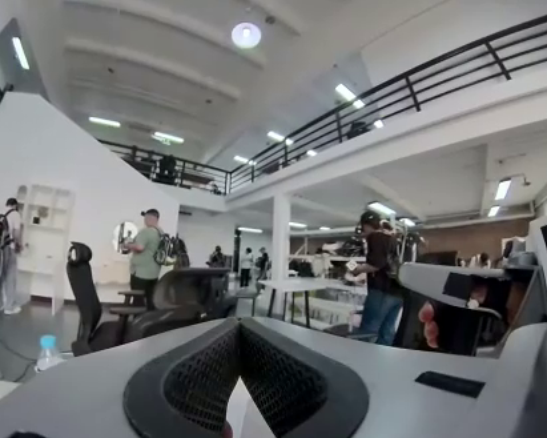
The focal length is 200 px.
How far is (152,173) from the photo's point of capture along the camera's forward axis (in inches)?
181.92

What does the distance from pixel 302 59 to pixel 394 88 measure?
7.933 feet

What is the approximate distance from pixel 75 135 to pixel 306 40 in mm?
5191

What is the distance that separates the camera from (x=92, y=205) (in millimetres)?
2432

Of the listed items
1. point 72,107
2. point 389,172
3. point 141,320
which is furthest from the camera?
point 72,107

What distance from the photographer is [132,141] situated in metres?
6.521

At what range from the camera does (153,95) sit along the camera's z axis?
4867 millimetres

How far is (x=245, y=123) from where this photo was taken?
551.2 cm

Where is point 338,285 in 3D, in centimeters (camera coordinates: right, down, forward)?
(98.2, 97.4, 291.9)

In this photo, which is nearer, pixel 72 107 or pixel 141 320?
pixel 141 320

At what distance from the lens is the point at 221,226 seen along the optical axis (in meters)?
6.140

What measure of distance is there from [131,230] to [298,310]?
333.6 centimetres

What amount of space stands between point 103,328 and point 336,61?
550.0 cm

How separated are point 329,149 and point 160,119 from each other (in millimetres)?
6054

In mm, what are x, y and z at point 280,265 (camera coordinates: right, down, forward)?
(135, 857, 3689)

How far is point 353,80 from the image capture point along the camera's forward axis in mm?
4984

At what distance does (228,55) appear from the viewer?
4.242 meters

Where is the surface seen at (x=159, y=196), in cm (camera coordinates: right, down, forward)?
(-206.1, -42.3, 325.5)

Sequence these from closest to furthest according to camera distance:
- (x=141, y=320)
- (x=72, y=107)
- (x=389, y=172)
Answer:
(x=141, y=320)
(x=389, y=172)
(x=72, y=107)

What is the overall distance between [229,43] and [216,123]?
2974 mm

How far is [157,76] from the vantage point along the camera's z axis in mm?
4319

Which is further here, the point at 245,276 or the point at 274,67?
the point at 245,276

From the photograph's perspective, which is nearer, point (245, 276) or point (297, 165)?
point (297, 165)
